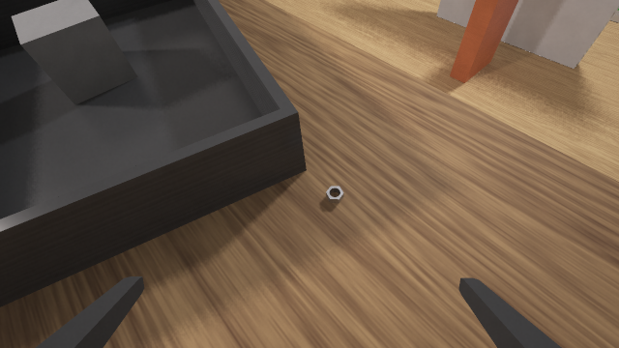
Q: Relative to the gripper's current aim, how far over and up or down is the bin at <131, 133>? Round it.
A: 13cm left, 3cm up
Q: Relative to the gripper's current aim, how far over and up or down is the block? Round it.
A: 18cm left, 9cm up
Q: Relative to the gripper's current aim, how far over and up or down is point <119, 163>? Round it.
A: 13cm left, 1cm up
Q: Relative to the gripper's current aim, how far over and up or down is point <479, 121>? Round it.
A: 13cm right, 4cm up
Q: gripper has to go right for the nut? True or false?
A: True
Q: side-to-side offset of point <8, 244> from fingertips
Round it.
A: 14cm left
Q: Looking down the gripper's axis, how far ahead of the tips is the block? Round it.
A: Approximately 17cm
